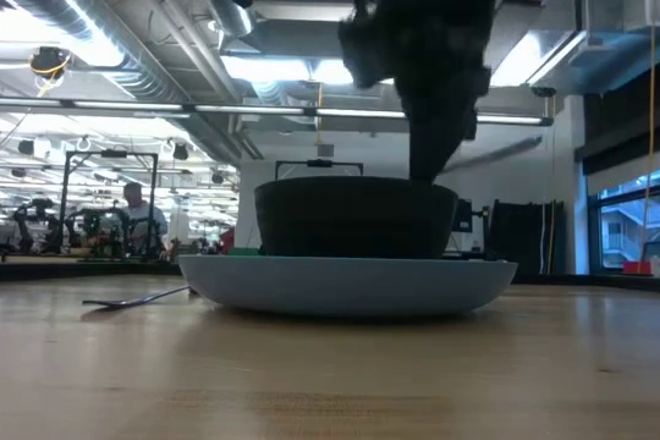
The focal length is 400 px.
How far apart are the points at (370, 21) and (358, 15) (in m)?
0.011
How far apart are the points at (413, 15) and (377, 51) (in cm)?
8.5
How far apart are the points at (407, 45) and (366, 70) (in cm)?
4.8
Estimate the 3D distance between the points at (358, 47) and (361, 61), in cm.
1.4
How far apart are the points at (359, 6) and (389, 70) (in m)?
0.058
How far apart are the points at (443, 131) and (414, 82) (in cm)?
3.9
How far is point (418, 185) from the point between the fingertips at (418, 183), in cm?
0.2
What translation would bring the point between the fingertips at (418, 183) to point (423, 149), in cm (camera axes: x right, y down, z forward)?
0.2, -2.4, -0.9
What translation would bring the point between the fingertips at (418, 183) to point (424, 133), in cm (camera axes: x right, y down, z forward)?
0.3, -3.5, -1.0
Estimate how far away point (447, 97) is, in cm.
28.3
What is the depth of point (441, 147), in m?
0.282
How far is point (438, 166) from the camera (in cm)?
29.6
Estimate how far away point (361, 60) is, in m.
0.314
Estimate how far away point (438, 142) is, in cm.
28.2
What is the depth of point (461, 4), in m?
0.212
